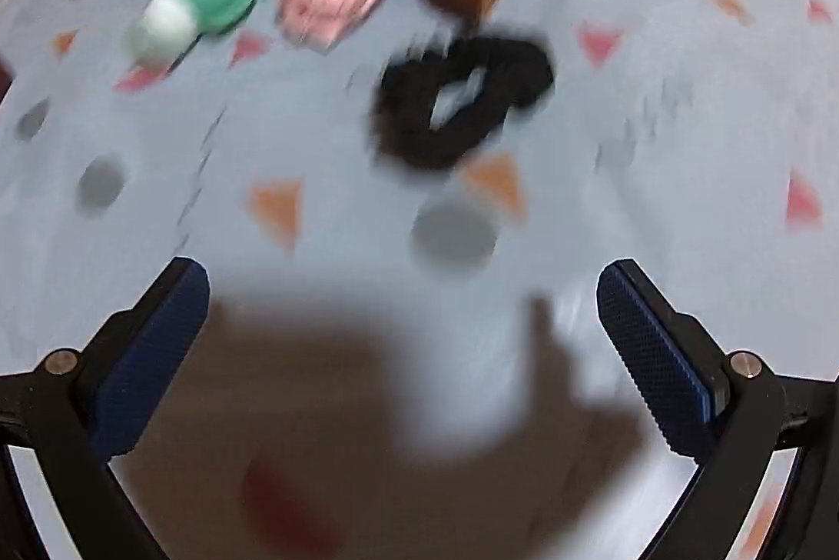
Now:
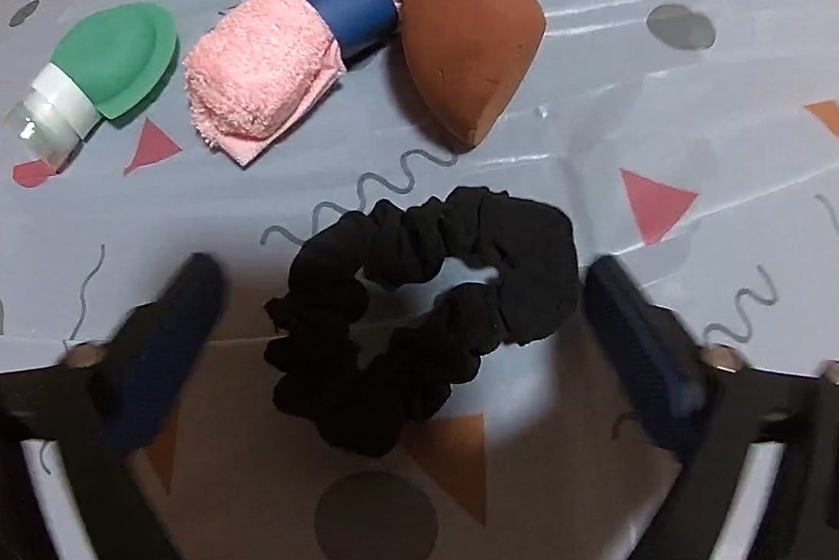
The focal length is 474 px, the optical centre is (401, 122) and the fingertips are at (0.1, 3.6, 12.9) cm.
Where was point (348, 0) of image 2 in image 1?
out of view
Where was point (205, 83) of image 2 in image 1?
out of view
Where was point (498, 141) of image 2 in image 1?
[493, 17]
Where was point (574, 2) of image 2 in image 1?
out of view
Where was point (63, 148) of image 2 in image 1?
[170, 57]
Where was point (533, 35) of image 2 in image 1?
out of view
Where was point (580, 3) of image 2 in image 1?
out of view
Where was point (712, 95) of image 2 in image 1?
out of view
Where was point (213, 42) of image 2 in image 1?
out of view
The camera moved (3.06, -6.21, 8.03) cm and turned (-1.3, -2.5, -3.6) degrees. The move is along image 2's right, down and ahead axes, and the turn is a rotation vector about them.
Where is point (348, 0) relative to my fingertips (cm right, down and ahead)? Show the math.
Match in image 1: out of view, so can't triangulate
Depth by eye: about 16.4 cm
Right of the camera = (x - centre x) * depth / focal length = (348 - 401) * 16.4 / 474 = -1.8 cm
Down from the camera = (y - centre y) * depth / focal length = (0 - 122) * 16.4 / 474 = -4.2 cm
From the fingertips = (right, down, depth) - fingertips = (-1.8, -4.2, 16.4) - (0.1, 3.6, 12.9) = (-1.9, -7.8, 3.5) cm
Between the fingers? no
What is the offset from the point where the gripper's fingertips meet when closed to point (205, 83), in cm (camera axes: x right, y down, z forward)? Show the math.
Match in image 1: out of view, so can't triangulate
Depth by eye: about 15.1 cm
Right of the camera: about -6.7 cm
Down from the camera: about -1.3 cm
From the fingertips = (right, down, depth) - fingertips = (-6.7, -1.3, 15.1) - (0.1, 3.6, 12.9) = (-6.8, -4.9, 2.2) cm
Between the fingers? no
